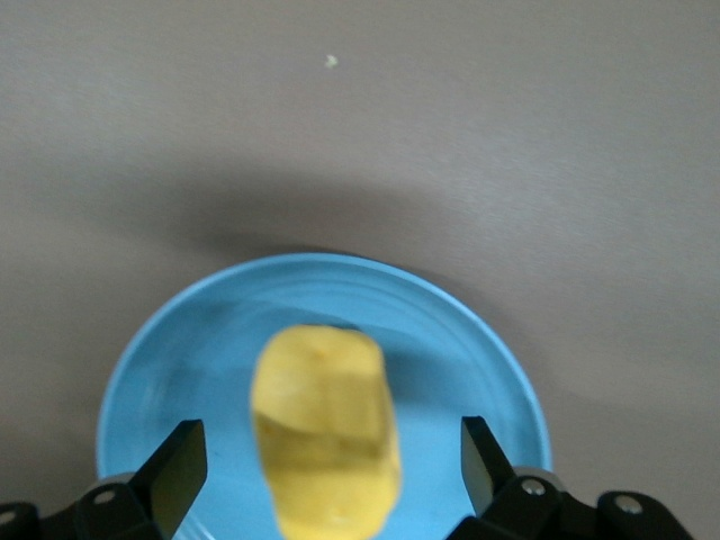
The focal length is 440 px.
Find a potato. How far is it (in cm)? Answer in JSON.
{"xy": [327, 432], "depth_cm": 15.7}
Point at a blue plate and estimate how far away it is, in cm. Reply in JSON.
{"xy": [450, 339], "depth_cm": 18.8}
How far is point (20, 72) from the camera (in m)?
0.196
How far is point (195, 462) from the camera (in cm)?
14.1
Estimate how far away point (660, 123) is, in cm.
18.3
